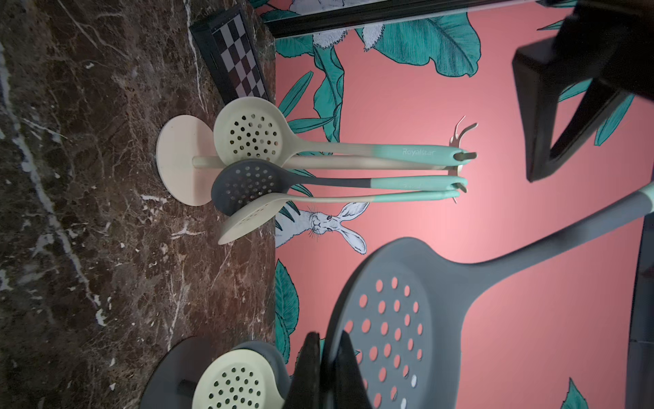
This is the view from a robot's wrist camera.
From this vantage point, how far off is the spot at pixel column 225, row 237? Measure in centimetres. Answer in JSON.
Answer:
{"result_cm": 29.1}
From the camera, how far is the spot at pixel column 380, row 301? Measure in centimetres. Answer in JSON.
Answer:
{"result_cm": 11.2}
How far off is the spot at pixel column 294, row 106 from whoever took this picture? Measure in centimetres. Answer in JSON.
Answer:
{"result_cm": 69.9}
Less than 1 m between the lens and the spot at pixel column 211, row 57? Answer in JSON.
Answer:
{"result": true}
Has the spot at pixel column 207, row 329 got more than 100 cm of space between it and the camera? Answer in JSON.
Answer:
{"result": false}
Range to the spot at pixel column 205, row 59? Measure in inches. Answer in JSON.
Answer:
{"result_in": 15.8}
